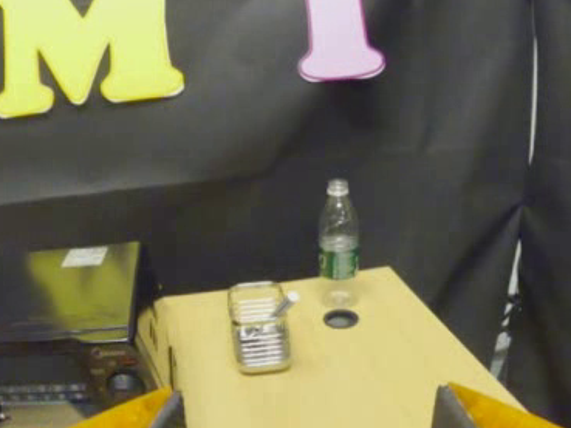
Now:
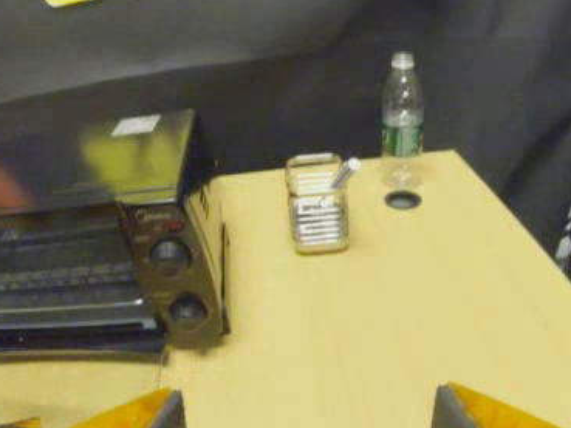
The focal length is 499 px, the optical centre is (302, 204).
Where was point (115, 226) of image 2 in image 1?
[70, 358]
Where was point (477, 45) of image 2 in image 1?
[408, 158]
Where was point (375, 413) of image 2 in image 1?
out of view
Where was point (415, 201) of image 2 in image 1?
[352, 319]
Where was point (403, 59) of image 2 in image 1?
[337, 186]
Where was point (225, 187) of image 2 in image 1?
[170, 310]
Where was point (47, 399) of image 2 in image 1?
out of view
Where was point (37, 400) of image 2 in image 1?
out of view
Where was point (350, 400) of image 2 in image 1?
out of view
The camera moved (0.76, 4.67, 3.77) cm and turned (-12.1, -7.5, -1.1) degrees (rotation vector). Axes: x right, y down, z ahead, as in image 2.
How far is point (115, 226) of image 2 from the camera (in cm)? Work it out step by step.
In image 1: (70, 358)
Lens distortion: too large to triangulate
Estimated depth ≈ 41.7 cm
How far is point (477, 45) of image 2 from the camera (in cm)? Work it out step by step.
In image 1: (408, 158)
Lens distortion: too large to triangulate
Estimated depth ≈ 91.7 cm
